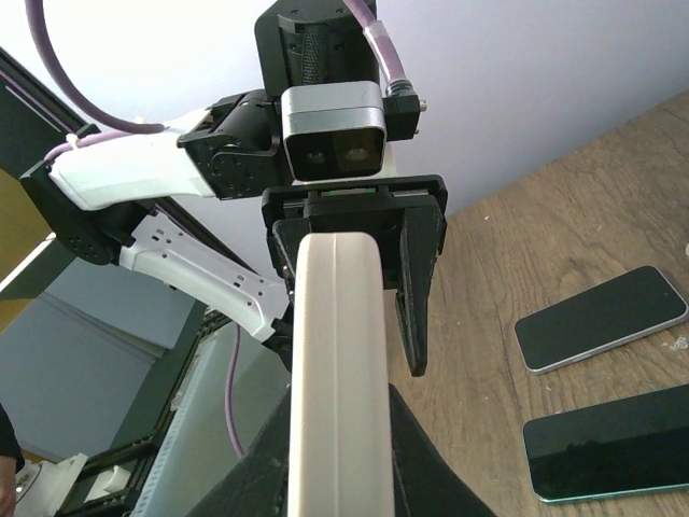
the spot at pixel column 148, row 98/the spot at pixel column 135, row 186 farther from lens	the spot at pixel column 148, row 98
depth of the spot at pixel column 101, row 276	315.2 centimeters
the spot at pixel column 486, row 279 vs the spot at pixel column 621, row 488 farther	the spot at pixel column 486, row 279
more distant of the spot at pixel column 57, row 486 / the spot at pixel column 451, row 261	the spot at pixel column 57, row 486
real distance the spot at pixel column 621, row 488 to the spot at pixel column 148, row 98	78.2 centimeters
